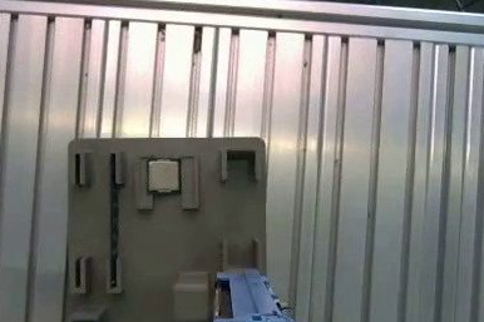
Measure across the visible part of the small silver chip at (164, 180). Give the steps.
Physical span: about 3.2 cm
Endpoints: (164, 161), (164, 192)
Span in pixels = 192 - 161 = 31 px
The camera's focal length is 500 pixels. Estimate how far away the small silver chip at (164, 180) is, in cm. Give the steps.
Distance = focal length * physical span / span in pixels = 500 * 3.2 / 31 = 51.6 cm
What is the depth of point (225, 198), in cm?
52.4
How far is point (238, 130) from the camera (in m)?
0.535
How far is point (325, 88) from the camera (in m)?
0.541
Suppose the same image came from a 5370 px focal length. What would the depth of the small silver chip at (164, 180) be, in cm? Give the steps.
Distance = focal length * physical span / span in pixels = 5370 * 3.2 / 31 = 554.3 cm
